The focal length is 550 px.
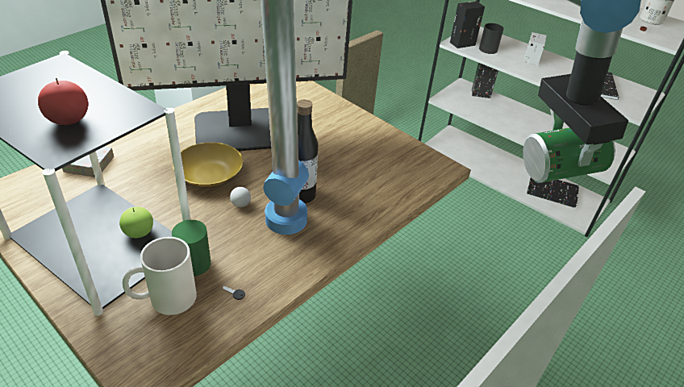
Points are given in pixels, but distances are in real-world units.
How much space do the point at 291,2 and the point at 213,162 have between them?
52.8 cm

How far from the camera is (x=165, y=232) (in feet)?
3.567

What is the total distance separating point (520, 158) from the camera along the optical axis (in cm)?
277.8

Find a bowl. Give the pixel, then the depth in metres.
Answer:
(210, 164), 1.261 metres

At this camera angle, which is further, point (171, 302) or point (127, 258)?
point (127, 258)

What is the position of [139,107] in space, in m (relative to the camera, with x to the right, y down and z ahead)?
(-0.320, -0.136, 0.873)

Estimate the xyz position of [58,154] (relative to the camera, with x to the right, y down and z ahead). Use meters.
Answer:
(-0.395, -0.055, 0.771)

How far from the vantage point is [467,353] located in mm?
1906

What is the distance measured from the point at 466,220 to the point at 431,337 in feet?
2.148

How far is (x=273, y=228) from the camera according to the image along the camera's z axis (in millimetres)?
1107

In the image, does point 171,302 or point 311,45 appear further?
point 311,45

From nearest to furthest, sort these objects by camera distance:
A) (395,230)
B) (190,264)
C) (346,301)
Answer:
1. (190,264)
2. (395,230)
3. (346,301)

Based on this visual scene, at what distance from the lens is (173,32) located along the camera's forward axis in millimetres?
1170

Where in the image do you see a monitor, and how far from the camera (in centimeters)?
[222,54], 122.7 centimeters

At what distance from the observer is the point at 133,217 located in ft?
3.401

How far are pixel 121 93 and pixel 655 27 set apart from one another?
1.882 meters

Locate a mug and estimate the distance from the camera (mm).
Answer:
(168, 284), 897 mm

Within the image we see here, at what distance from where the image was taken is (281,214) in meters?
1.099

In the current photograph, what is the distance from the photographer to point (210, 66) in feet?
4.067

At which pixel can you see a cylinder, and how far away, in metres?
[195,243], 0.965 metres

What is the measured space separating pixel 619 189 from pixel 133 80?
7.589ft
